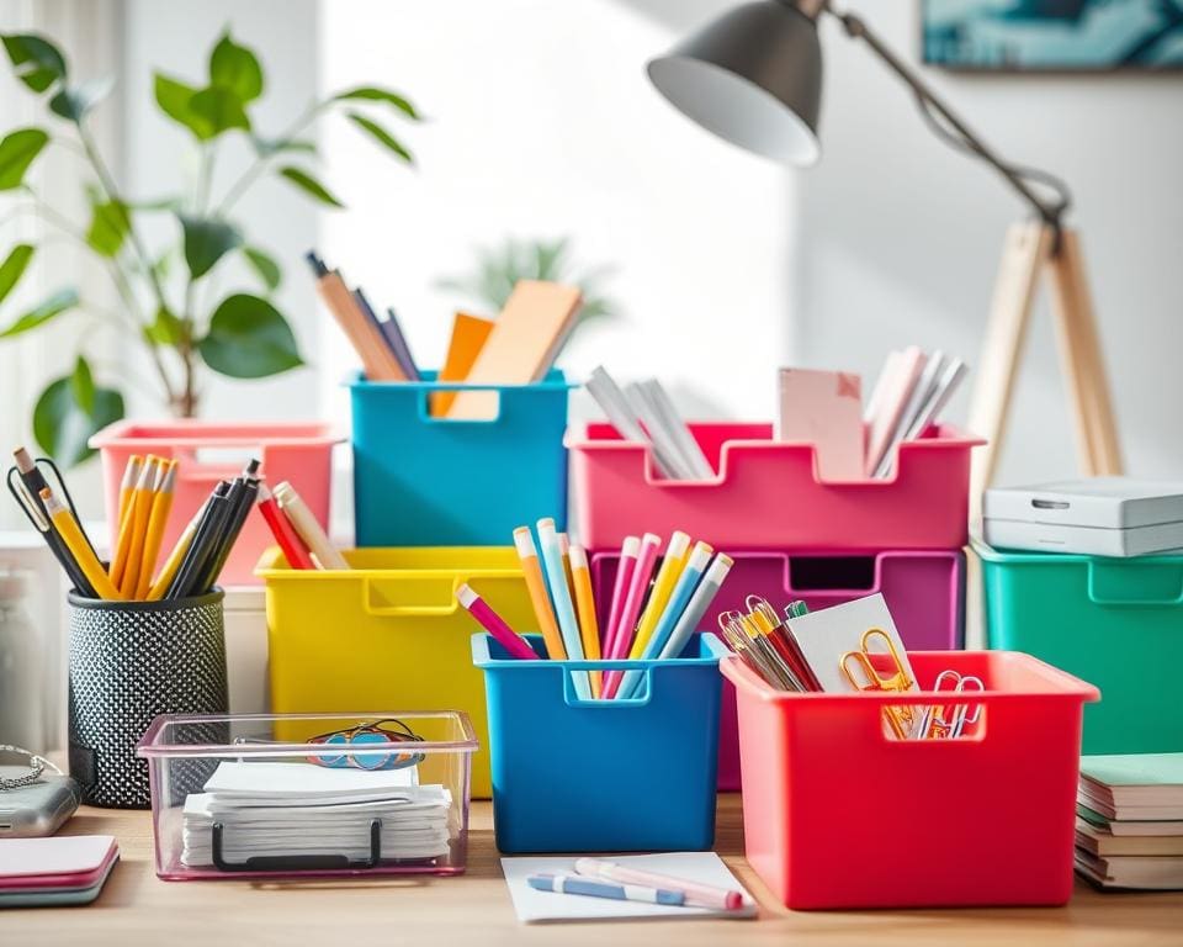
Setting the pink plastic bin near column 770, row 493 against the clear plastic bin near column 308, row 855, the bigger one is the pink plastic bin.
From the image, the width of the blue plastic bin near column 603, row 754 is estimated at 0.13 meters.
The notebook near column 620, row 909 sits 1.22 meters from the camera.
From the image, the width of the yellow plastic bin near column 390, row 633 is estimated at 0.17 meters.
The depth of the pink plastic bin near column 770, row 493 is 1.44 meters.
